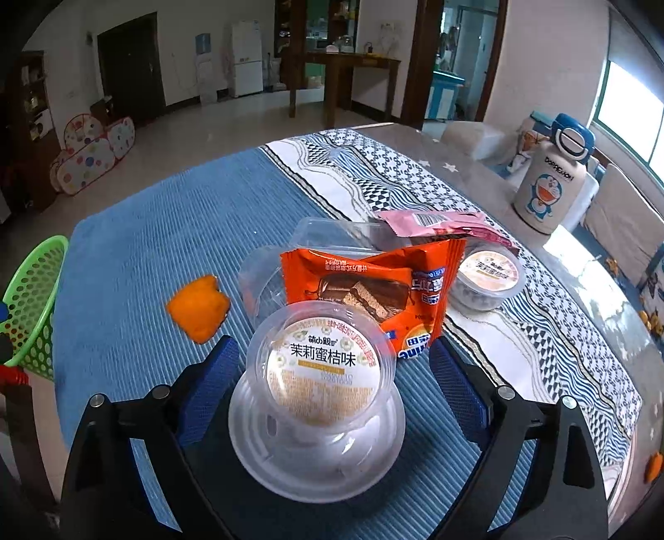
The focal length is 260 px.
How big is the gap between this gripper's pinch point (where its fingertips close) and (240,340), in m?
0.072

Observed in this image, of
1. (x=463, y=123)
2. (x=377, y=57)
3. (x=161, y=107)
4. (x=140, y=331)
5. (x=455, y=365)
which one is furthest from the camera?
(x=161, y=107)

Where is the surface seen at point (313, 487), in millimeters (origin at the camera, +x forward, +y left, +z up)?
(95, 10, -112)

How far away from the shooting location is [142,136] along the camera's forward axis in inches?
93.53

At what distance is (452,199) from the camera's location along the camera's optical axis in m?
0.277

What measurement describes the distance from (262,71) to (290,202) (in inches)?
173.21

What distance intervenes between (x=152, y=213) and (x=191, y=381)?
10.26 inches

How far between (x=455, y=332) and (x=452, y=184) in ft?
0.793

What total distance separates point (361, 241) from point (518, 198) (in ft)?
0.876

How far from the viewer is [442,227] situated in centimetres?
18.5

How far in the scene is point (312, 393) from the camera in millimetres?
92

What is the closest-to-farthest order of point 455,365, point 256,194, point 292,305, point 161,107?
1. point 455,365
2. point 292,305
3. point 256,194
4. point 161,107

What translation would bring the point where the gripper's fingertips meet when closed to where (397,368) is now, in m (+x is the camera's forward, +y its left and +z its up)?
(0.025, -0.040, -0.029)

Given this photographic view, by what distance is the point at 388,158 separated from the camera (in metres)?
0.330

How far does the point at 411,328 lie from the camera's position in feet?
0.447

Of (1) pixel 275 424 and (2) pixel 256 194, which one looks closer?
(1) pixel 275 424

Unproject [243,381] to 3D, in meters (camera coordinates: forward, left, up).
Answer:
(0.124, 0.049, -0.061)

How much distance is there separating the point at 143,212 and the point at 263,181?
0.520 feet

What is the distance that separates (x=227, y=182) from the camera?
0.284 m

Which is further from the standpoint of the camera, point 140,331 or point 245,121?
point 245,121

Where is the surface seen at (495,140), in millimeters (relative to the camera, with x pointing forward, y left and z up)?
(1068, -885, 695)

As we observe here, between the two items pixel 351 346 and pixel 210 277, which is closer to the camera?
pixel 351 346

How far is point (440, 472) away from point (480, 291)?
125 millimetres

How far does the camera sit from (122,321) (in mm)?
157

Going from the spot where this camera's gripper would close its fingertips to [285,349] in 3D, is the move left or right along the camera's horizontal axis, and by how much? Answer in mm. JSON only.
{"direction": "left", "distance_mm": 21}

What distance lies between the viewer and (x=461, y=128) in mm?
1030

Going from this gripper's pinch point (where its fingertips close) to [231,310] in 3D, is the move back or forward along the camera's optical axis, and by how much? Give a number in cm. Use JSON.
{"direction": "forward", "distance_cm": 4.6}
